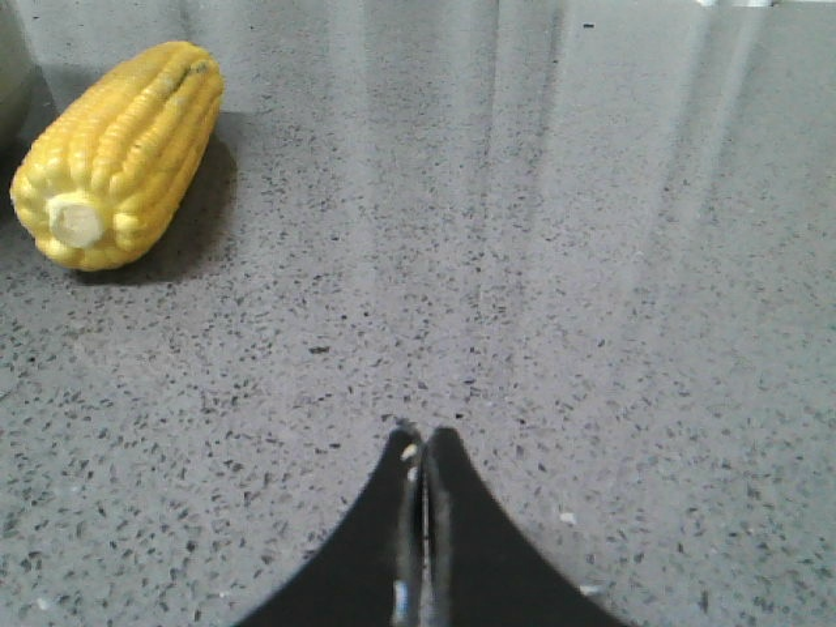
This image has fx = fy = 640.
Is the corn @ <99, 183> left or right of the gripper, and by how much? Left 0.099 m
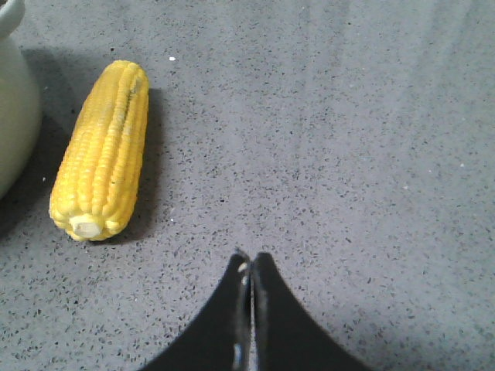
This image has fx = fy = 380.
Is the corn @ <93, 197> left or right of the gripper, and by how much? Left 0.089 m
